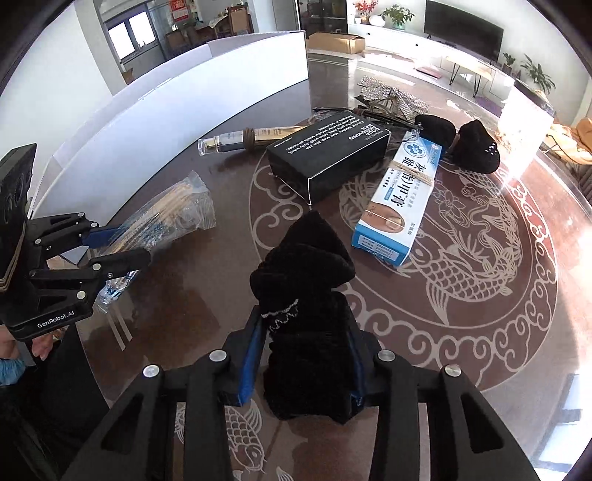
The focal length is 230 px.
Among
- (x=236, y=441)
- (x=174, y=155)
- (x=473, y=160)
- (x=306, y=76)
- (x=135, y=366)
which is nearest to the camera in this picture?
(x=236, y=441)

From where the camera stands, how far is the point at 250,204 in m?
0.198

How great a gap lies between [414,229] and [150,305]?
8.60 inches

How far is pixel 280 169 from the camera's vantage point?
18.9cm

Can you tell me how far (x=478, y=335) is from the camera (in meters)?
0.125

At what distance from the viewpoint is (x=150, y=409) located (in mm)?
46

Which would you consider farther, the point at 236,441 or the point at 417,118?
the point at 417,118

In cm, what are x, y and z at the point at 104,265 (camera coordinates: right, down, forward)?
(-14.3, 0.9, 12.1)

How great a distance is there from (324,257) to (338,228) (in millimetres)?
72

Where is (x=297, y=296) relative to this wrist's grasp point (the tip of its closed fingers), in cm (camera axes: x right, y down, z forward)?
(-0.2, -1.6, -2.0)

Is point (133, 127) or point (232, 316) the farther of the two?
point (133, 127)

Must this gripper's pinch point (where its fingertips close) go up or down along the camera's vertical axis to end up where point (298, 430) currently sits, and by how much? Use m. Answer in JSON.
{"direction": "down", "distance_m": 0.077}

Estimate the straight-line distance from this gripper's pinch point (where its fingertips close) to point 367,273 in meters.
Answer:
0.060

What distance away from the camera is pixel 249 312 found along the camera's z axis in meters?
0.154

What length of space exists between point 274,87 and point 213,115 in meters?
0.119

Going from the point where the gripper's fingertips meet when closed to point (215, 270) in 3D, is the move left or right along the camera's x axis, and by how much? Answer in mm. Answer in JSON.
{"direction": "left", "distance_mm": 68}

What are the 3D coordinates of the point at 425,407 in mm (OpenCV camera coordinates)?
(83, 101, 108)

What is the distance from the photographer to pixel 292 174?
17.6 cm

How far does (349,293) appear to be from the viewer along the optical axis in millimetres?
153

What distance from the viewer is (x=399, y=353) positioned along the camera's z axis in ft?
0.428

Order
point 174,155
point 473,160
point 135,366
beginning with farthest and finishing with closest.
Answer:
point 174,155 → point 473,160 → point 135,366

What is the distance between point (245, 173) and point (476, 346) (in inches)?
10.23

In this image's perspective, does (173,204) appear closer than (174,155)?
Yes

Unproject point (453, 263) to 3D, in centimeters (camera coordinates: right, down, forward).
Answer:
(12.3, 0.8, 15.3)

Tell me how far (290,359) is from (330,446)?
0.078m

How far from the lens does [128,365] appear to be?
139 mm
